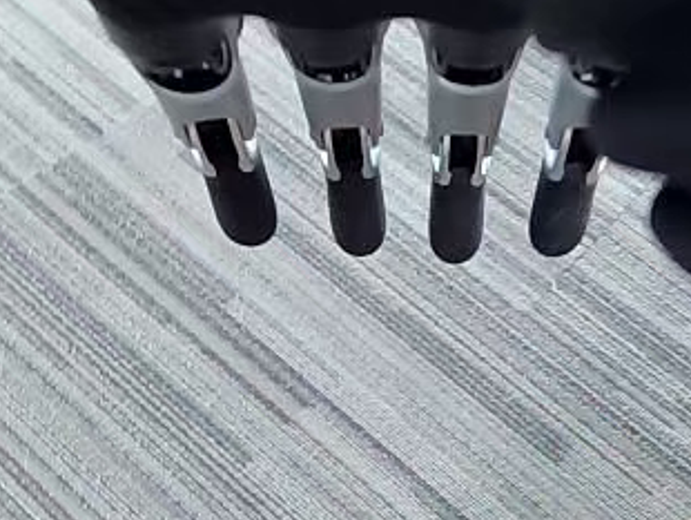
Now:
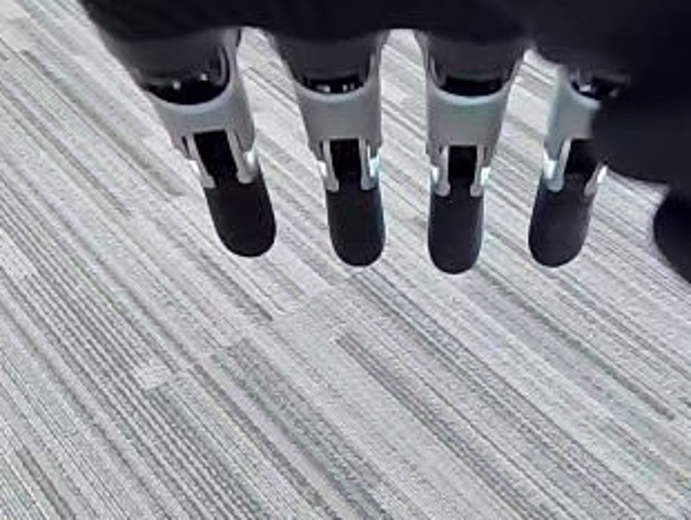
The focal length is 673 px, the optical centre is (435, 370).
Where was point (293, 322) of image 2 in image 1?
[127, 135]
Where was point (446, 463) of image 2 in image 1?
[303, 274]
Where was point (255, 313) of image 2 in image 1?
[82, 126]
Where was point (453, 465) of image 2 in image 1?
[310, 276]
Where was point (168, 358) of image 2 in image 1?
out of view
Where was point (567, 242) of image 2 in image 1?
on the gripper
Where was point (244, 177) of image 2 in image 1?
on the gripper
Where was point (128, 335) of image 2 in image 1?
out of view
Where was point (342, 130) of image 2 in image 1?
on the gripper
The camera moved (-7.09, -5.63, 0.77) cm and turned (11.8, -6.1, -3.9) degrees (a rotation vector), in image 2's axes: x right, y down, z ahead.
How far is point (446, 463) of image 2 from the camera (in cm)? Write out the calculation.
Same point in image 1: (303, 274)
Lens distortion: small
Corrected for the turn = (303, 274) rotated by (-11.8, 6.1, 3.9) degrees = (379, 408)
Parallax in x = 379 - 446 = -67 px
Pixels from centre = 379 - 435 = -56 px
Depth = (focal length × move right - pixels from centre × move ahead) / parallax = (673 × (-7.09) - (-56) × 0.77) / (-67) = (-4771.57 - (-43.12)) / (-67) = -4728.45 / (-67) = 70.6 cm
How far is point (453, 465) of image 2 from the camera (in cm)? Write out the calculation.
Same point in image 1: (310, 276)
Lens distortion: small
Corrected for the turn = (310, 276) rotated by (-11.8, 6.1, 3.9) degrees = (386, 410)
Parallax in x = 386 - 453 = -67 px
Pixels from centre = 386 - 435 = -49 px
Depth = (focal length × move right - pixels from centre × move ahead) / parallax = (673 × (-7.09) - (-49) × 0.77) / (-67) = (-4771.57 - (-37.73)) / (-67) = -4733.84 / (-67) = 70.7 cm
